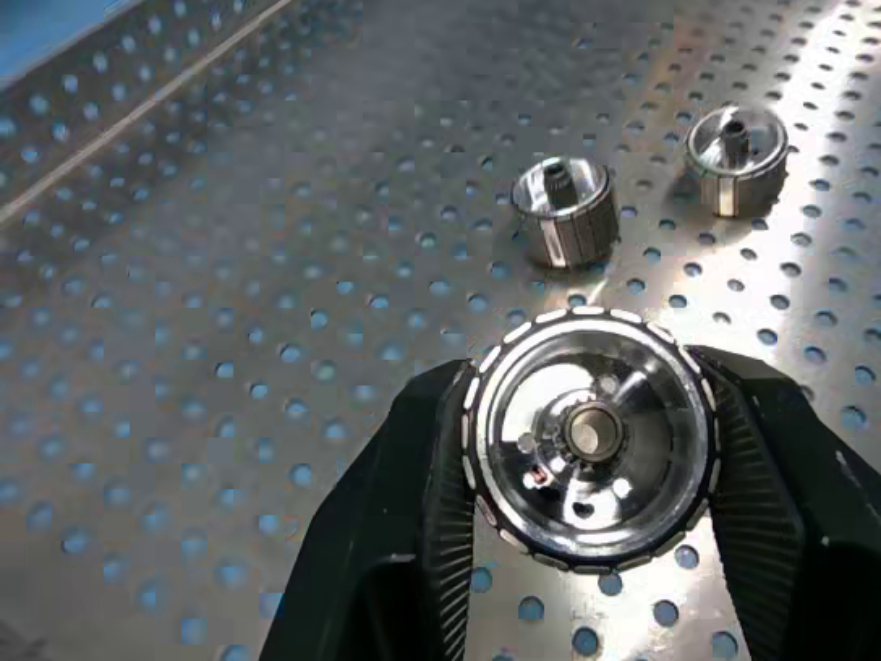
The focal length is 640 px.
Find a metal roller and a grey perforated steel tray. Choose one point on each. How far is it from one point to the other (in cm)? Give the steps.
Metal roller: pixel (556, 208), depth ≈ 27.8 cm
Grey perforated steel tray: pixel (256, 229), depth ≈ 31.3 cm
Difference in the image plane ≈ 14.5 cm
Depth difference = 31.3 − 27.8 = 3.5 cm
Straight-line distance = √(difference in the image plane² + depth difference²) = √(14.5² + 3.5²) = 14.9 cm
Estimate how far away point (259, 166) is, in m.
0.339
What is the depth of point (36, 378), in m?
0.276
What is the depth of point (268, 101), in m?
0.368
